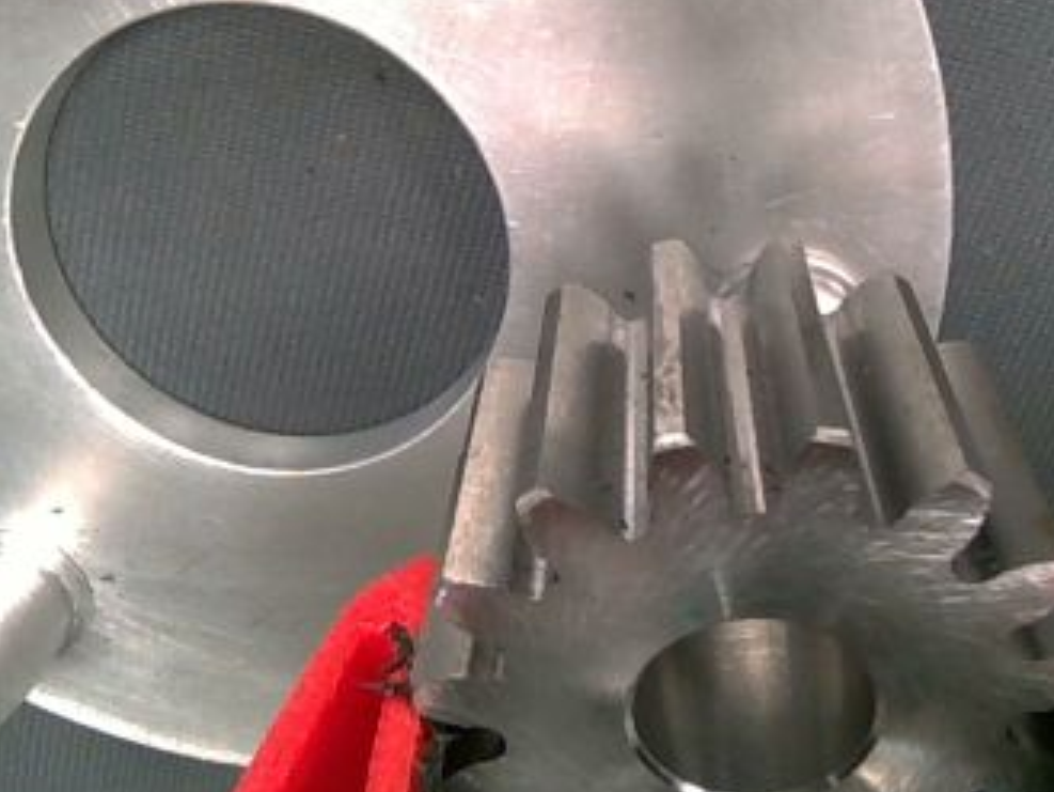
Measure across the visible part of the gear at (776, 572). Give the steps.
Real size ≈ 3.4 cm
Edges: (496, 733), (969, 463)
Apparent size = sqrt((969 - 496)^2 + (733 - 463)^2) = 545 px
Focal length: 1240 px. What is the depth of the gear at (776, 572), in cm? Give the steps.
Depth = focal length * real size / apparent size = 1240 * 3.4 / 545 = 7.7 cm
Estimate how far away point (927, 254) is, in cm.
12.0
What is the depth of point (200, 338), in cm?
13.2
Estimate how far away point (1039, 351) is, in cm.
13.2
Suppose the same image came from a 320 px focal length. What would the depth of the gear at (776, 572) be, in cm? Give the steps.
Depth = focal length * real size / apparent size = 320 * 3.4 / 545 = 2.0 cm
